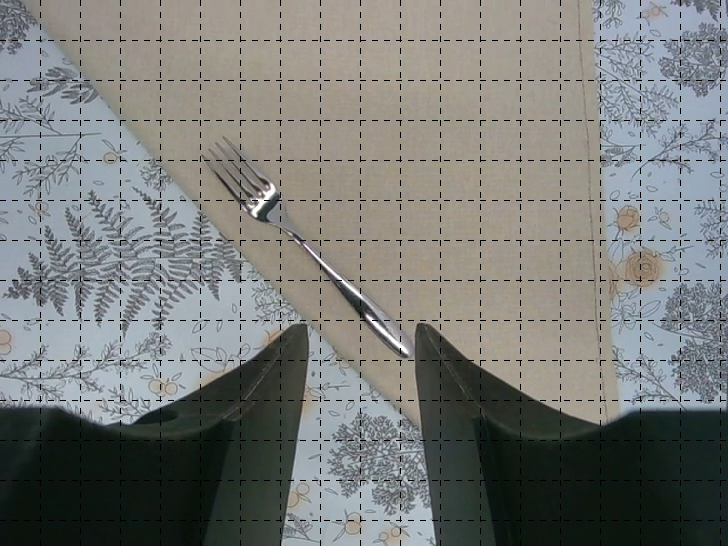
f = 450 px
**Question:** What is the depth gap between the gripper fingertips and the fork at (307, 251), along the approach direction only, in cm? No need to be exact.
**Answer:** The fork at (307, 251): 13 cm.

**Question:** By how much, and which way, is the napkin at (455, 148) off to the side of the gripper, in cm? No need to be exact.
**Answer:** Probably 7 cm right.

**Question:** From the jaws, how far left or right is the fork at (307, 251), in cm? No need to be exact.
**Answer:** That's 4 cm left.

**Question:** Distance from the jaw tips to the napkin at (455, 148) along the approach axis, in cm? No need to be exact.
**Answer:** 20 cm or so.

